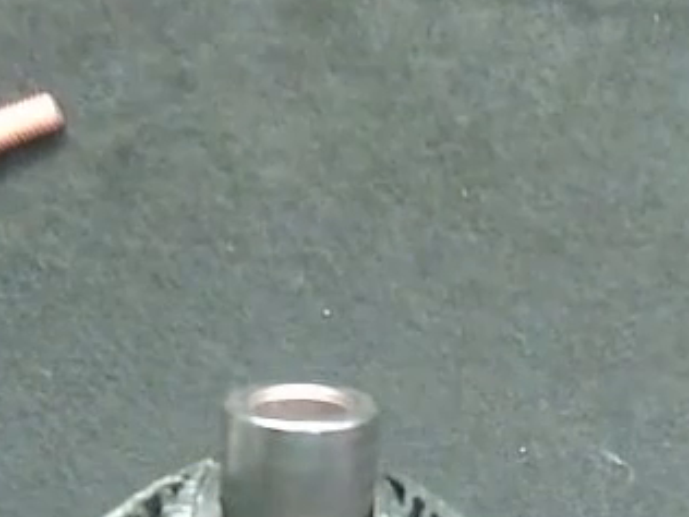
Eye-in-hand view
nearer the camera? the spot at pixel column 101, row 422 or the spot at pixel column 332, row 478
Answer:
The spot at pixel column 332, row 478.
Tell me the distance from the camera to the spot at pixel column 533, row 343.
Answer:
23.3 centimetres.
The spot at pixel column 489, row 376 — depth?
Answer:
23.2 centimetres.
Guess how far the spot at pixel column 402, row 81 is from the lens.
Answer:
25.1 centimetres.
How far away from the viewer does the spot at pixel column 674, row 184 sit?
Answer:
23.9 centimetres.
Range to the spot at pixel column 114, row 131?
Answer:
25.4 centimetres.
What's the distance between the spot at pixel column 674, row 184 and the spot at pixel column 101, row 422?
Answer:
14.8 centimetres.
